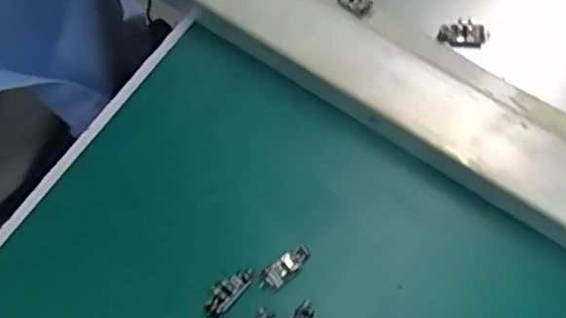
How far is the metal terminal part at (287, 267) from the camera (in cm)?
28.6
